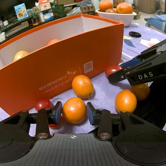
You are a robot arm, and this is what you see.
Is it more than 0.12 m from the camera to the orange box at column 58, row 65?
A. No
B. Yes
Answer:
B. Yes
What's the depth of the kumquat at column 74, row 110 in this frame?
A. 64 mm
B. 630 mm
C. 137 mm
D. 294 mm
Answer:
C. 137 mm
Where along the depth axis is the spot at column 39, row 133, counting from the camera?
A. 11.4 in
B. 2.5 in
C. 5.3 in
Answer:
B. 2.5 in
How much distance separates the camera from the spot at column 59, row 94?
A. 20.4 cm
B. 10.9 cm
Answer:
A. 20.4 cm
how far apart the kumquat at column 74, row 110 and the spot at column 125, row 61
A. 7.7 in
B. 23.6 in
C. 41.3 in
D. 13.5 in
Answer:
A. 7.7 in
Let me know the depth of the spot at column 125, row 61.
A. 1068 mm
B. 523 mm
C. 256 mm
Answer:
C. 256 mm
